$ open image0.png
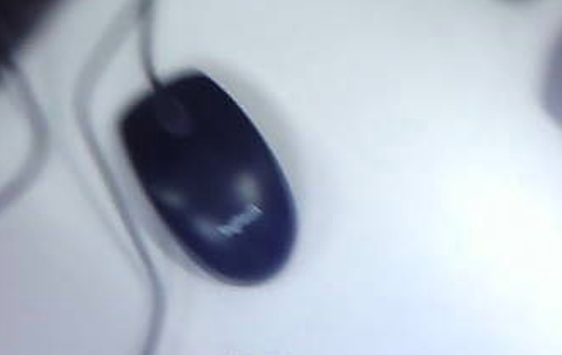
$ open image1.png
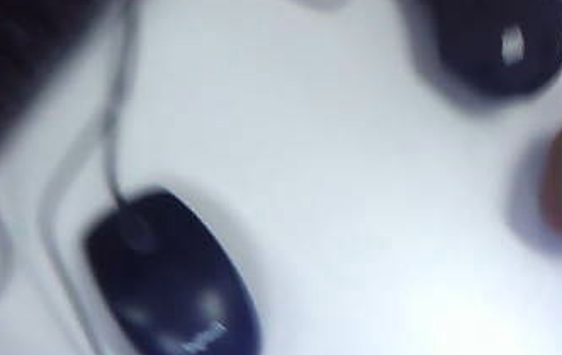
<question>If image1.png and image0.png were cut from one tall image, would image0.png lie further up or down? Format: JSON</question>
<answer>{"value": "down"}</answer>
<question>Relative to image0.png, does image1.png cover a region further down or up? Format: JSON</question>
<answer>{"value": "up"}</answer>
